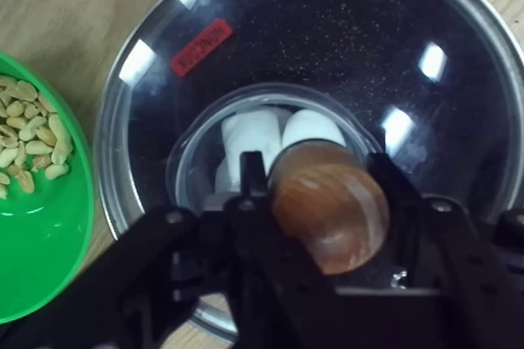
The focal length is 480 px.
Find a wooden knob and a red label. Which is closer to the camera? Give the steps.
Wooden knob: at (329, 203), depth: about 13.2 cm
Red label: at (218, 31), depth: about 18.5 cm
Comparison: 13.2 < 18.5
Closer: wooden knob
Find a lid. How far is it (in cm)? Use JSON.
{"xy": [332, 15], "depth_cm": 17.8}
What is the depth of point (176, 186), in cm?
20.5
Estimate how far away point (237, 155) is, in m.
0.187
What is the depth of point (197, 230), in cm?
12.1
